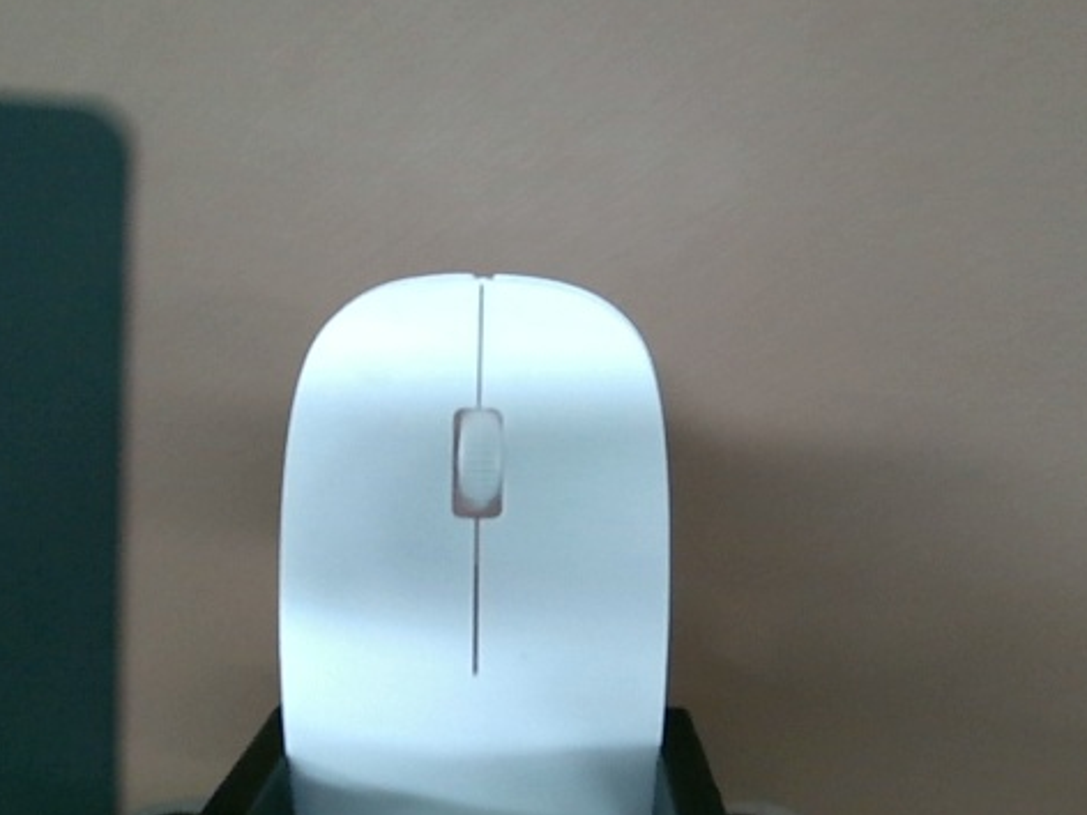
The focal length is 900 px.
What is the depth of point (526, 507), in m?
0.131
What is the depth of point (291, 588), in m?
0.131
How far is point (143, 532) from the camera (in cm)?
21.6
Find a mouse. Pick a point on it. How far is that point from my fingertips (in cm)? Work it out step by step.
Where the fingertips would meet: pixel (478, 752), depth ≈ 16.4 cm
Mouse: pixel (473, 611), depth ≈ 13.1 cm
Forward = object depth - fingertip depth = 13.1 - 16.4 = -3.3 cm
Right of the fingertips ≈ 0.1 cm
Down from the fingertips ≈ -3.3 cm
Total distance = sqrt(forward^2 + right^2 + down^2) = sqrt((-3.3)^2 + 0.1^2 + (-3.3)^2) = 4.7 cm
